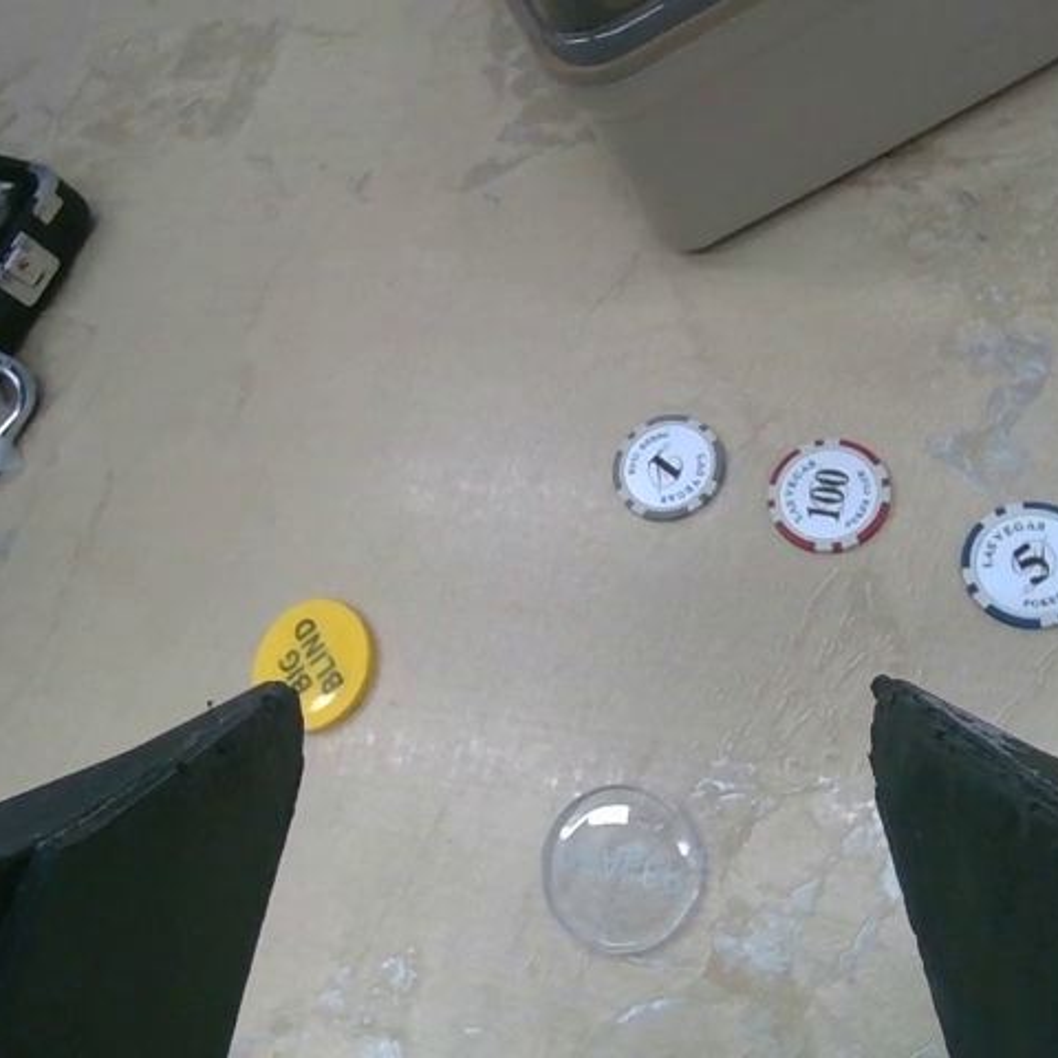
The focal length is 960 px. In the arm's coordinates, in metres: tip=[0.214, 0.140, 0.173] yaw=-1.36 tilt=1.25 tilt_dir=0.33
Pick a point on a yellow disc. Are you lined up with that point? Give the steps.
Yellow disc: pixel (318, 644)
Going straight down, the gripper lands at: (766, 832)
Error right in the image ≈ -0.160 m
Error up in the image ≈ 0.072 m
Image right, in the arm's axes = (cos(yaw), sin(yaw)) = (cos(-1.36), sin(-1.36)) = (0.209, -0.978)
Image up, in the arm's axes = (-sin(yaw), cos(yaw)) = (0.978, 0.209)
Move = error right × image right + error up × image up = -0.160 × (0.209, -0.978) + 0.072 × (0.978, 0.209) = (0.037, 0.172) m
Target = tip + move = (0.214, 0.140) + (0.037, 0.172) = (0.251, 0.312) m
Distance to move = √(0.037² + 0.172²) = 0.176 m
Lined up (within 0.02 m)? 0.176 ≥ 0.02, so no
